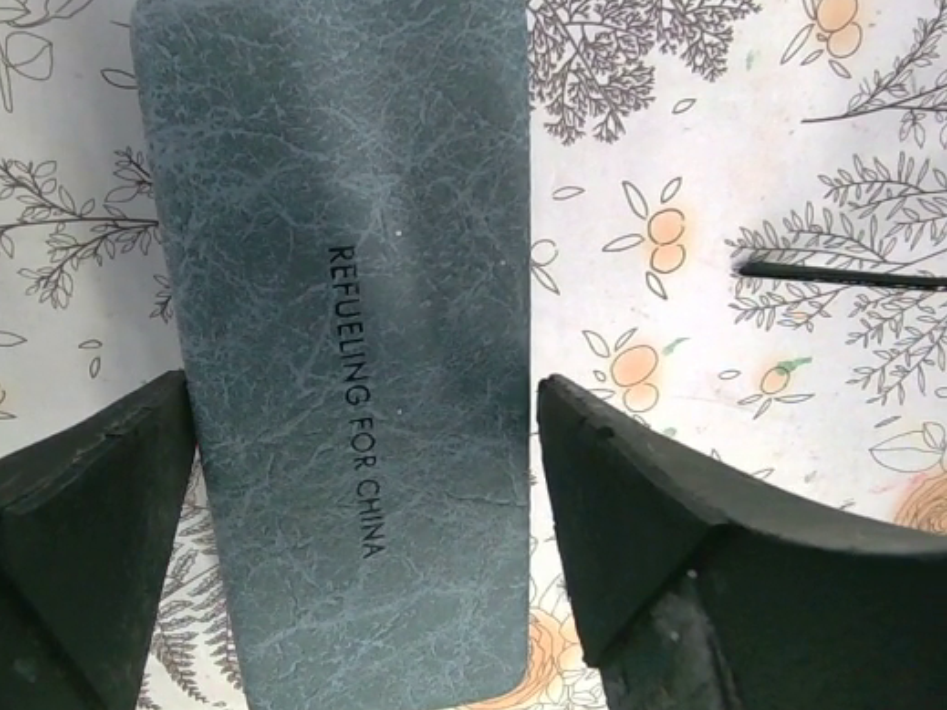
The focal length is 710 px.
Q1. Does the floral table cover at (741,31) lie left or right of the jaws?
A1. Right

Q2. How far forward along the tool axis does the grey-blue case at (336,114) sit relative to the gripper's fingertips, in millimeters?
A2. 15 mm

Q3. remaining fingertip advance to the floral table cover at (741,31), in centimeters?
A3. 6.7 cm

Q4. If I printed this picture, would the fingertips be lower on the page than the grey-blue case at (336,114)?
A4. Yes

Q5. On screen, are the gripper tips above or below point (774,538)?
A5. Above

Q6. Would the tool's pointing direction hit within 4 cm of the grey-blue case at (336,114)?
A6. No

